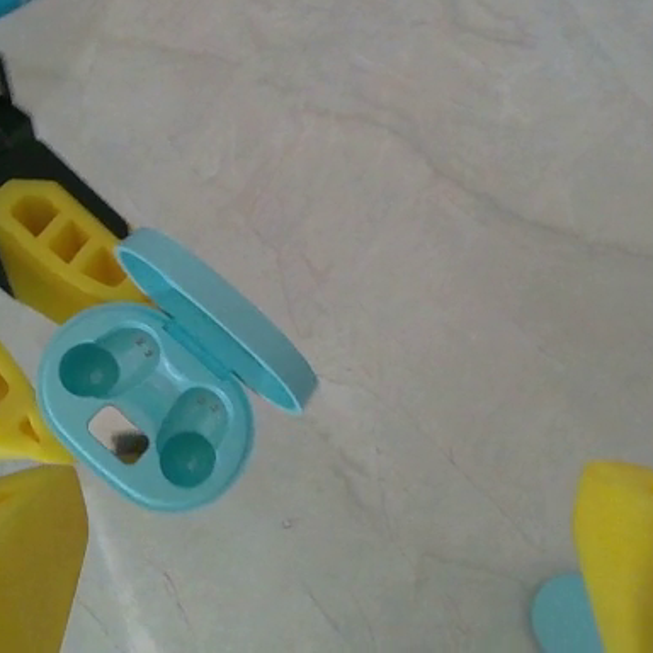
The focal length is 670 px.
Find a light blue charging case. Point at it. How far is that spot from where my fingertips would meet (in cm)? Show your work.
Where the fingertips would meet: pixel (327, 499), depth ≈ 9.3 cm
Light blue charging case: pixel (176, 363), depth ≈ 17.3 cm
Ahead = object depth − fingertip depth = 17.3 − 9.3 = 8.0 cm
Right of the fingertips ≈ -3.8 cm
Down from the fingertips ≈ -0.5 cm
Total distance = √(ahead² + right² + down²) = √(8.0² + (-3.8)² + (-0.5)²) = 8.9 cm
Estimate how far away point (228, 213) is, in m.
0.457
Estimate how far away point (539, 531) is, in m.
0.331
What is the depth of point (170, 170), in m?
0.484
